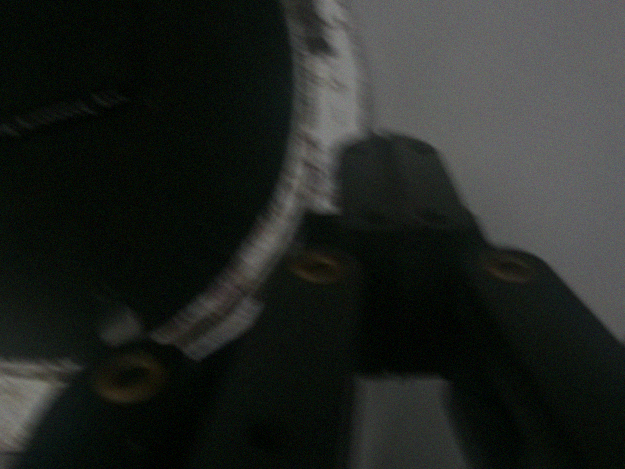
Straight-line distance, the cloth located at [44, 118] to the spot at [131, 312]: 50 mm.
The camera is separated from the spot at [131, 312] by 110 mm.
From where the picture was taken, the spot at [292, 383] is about 55 mm away.
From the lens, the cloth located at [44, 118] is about 124 mm away.
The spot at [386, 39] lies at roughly 131 mm from the camera.
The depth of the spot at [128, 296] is 111 mm.
